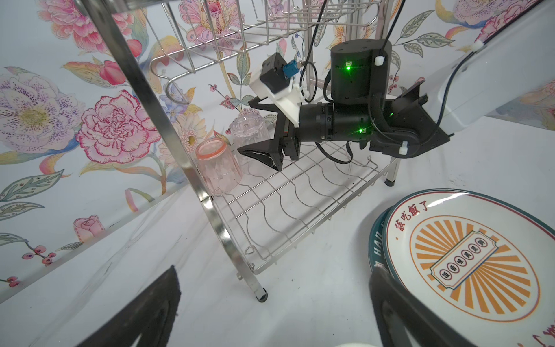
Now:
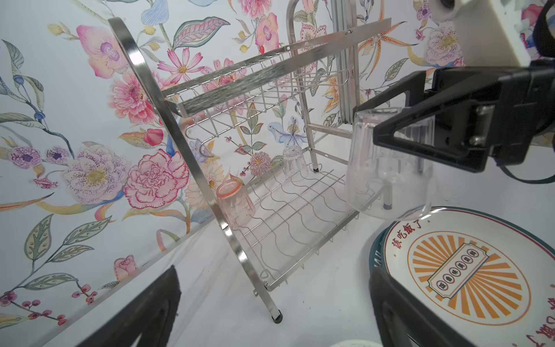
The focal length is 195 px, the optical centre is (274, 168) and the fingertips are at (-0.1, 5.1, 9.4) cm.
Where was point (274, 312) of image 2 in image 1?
[258, 292]
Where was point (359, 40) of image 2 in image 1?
out of view
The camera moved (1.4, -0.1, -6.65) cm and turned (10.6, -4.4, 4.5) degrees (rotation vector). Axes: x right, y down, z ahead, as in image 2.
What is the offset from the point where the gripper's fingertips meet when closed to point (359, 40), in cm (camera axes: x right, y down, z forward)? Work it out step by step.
Same point in image 1: out of view, so can't triangulate
Depth ≈ 23.8 cm
Right of the camera ≈ 10.4 cm
Down from the camera ≈ -14.6 cm
From the fingertips = (right, down, depth) - fingertips = (10.4, -14.6, 23.8) - (-0.1, 5.1, 9.4) = (10.5, -19.7, 14.4) cm
Would closing now pinch that exact spot? no
